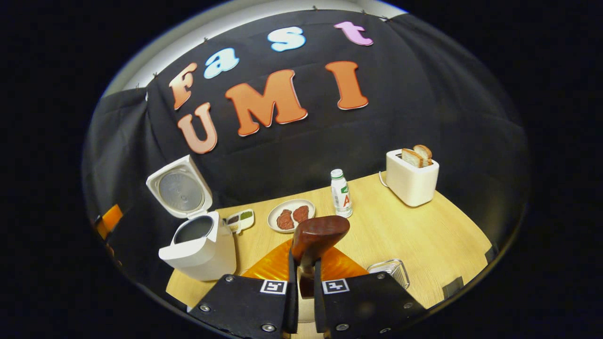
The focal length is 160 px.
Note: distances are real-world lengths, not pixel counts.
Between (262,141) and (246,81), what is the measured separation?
14.32 inches

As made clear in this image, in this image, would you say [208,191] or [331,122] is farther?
[331,122]

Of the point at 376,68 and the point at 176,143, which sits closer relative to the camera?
the point at 376,68

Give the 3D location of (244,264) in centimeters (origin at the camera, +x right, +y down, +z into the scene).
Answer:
(-19.5, 35.2, 39.2)

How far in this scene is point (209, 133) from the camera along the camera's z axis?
691 mm

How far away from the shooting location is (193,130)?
0.675 meters

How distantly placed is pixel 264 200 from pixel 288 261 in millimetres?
836

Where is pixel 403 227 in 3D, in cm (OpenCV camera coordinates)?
(30.9, 19.0, 35.6)

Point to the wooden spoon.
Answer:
(320, 232)

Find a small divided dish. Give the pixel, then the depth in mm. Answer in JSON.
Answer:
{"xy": [240, 218], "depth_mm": 657}

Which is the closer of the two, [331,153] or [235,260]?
[235,260]

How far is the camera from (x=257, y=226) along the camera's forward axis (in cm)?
59.8

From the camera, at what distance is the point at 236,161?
2.532ft

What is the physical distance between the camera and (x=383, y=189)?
0.576 metres

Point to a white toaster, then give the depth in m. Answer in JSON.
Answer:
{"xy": [411, 179], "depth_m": 0.375}

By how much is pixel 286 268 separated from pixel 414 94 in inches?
37.79

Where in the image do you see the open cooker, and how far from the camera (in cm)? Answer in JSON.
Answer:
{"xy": [199, 249], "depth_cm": 26.2}

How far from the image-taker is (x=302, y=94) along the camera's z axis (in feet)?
1.987

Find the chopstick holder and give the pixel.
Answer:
[390, 270]

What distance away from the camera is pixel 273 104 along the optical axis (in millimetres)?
629

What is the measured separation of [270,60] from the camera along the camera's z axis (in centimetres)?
52.1

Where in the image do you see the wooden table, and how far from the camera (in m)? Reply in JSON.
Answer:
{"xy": [423, 235], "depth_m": 0.292}

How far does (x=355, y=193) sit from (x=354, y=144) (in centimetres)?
28.0
